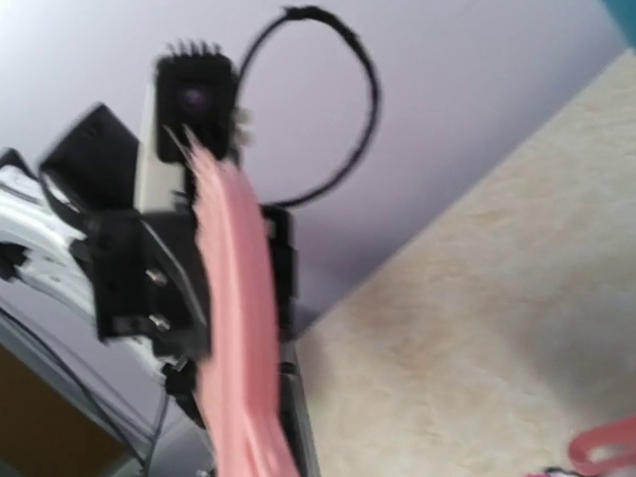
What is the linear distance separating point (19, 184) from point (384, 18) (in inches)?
19.05

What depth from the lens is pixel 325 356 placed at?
2.263ft

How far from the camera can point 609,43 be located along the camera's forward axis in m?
0.768

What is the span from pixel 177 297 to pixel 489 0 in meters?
0.663

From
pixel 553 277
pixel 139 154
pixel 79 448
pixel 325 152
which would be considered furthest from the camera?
pixel 79 448

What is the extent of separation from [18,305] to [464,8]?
735mm

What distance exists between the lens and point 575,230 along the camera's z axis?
1.739 ft

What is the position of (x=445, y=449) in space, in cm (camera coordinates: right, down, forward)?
(10.4, 17.0, 44.3)

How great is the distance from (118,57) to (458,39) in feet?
1.449

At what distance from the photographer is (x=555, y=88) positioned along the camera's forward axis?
0.777 meters

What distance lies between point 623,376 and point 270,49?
543mm

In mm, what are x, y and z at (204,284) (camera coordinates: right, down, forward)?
(-42, 17, 209)

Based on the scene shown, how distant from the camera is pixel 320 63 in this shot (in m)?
0.716

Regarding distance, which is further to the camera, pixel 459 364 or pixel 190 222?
pixel 459 364

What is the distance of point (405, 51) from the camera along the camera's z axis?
2.395ft

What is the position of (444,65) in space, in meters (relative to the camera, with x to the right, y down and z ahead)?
(0.171, -0.232, 0.744)

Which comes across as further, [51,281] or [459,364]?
[51,281]

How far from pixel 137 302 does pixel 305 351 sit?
48.3cm

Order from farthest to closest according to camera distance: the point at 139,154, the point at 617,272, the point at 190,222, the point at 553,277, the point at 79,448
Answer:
1. the point at 79,448
2. the point at 553,277
3. the point at 617,272
4. the point at 139,154
5. the point at 190,222

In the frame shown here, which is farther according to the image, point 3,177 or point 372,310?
point 372,310

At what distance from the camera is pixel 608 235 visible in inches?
19.33

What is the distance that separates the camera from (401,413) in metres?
0.516

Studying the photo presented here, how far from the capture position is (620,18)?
31.2 cm
